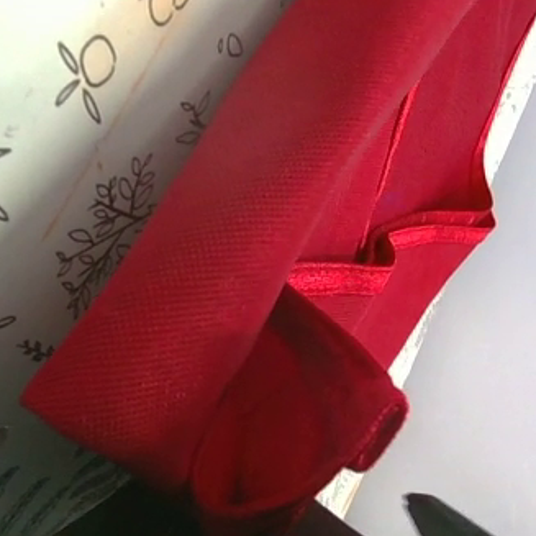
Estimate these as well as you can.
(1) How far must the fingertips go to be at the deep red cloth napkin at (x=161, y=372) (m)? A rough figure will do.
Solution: 0.07
